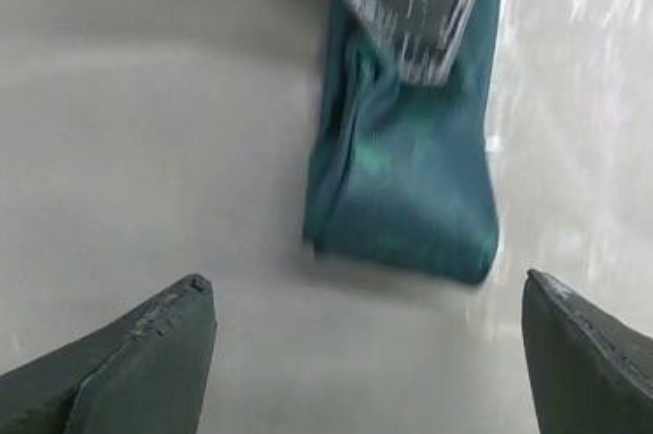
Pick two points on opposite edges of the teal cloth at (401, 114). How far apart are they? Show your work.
True size ≈ 4.0 cm
Opposite edges: (321, 113), (484, 116)
Size in the image = √((484 − 321)² + (116 − 113)²) = 163 px
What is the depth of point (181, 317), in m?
0.12
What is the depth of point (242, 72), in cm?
17.6
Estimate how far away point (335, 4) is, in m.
0.17
